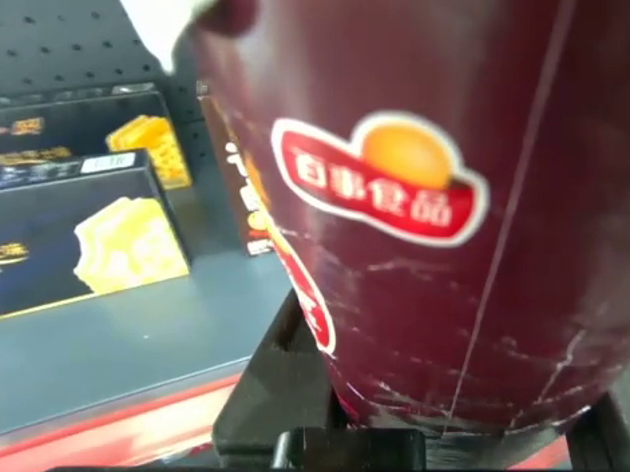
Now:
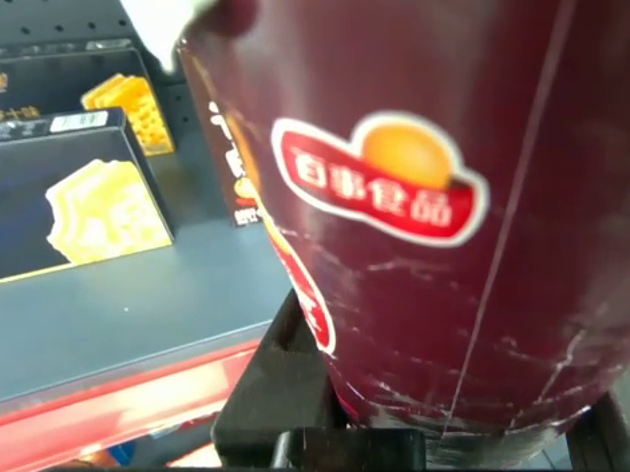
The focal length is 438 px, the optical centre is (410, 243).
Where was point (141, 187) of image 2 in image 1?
[162, 222]
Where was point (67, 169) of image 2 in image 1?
[95, 206]
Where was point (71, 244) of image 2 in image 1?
[95, 275]
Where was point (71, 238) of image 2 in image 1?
[96, 270]
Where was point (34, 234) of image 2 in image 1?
[62, 267]
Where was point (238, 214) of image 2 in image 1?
[251, 245]
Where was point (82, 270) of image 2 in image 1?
[104, 300]
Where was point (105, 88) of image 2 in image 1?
[129, 128]
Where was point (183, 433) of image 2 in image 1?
[193, 458]
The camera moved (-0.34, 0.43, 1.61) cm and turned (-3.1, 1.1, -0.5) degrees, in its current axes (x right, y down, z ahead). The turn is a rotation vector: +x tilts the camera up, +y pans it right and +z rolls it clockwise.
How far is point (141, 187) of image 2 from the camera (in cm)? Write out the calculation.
In image 1: (162, 222)
Lens distortion: small
With the camera's turn undone = (162, 222) rotated by (3.1, -1.1, 0.5) degrees = (150, 196)
Parallax in x = 150 - 141 = 9 px, too small to triangulate
Depth: about 30.3 cm
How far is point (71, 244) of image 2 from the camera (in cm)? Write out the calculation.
In image 1: (95, 275)
Lens distortion: small
With the camera's turn undone = (95, 275) rotated by (3.1, -1.1, 0.5) degrees = (83, 249)
Parallax in x = 83 - 71 = 12 px
Pixels from centre = 83 - 410 = -327 px
Depth = (focal length * move right - pixels from centre * move ahead) / parallax = (438 * (-0.34) - (-327) * 1.61) / 12 = (-148.92 - (-526.47)) / 12 = 377.55 / 12 = 31.5 cm
